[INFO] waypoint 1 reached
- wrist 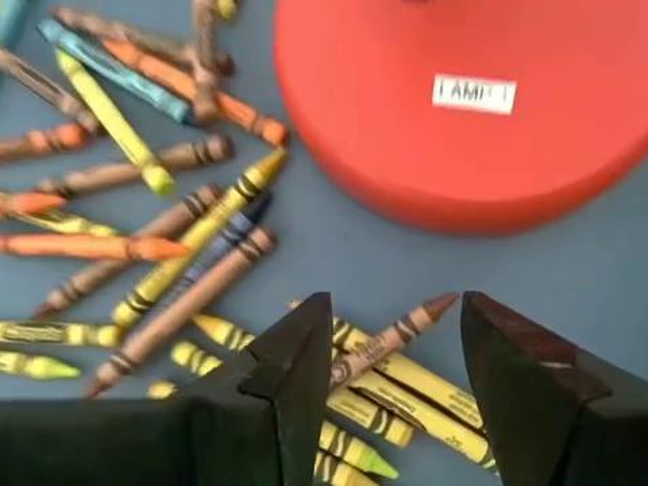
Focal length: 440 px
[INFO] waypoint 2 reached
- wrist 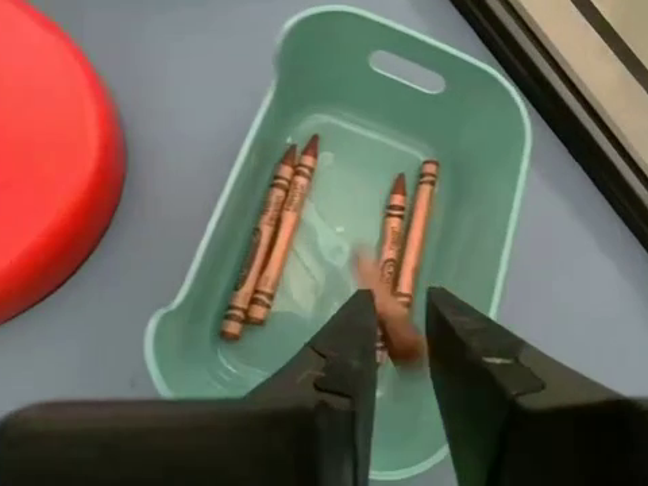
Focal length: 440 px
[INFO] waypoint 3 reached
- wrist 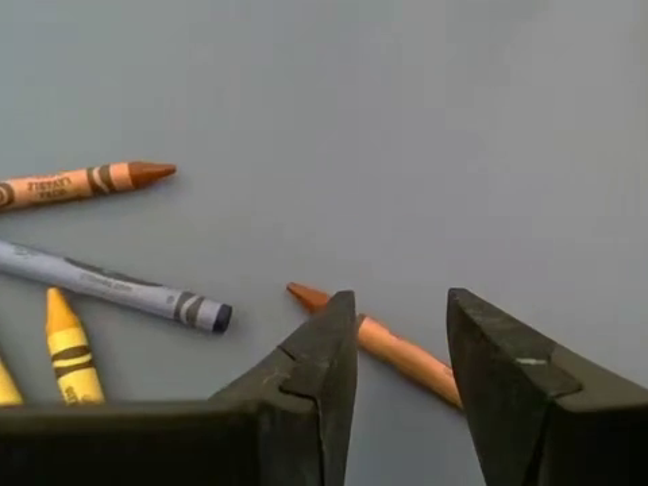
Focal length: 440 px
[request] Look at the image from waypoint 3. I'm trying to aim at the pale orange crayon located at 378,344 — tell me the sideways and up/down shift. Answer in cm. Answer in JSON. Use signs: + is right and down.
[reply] {"right_cm": -0.5, "down_cm": 1.7}
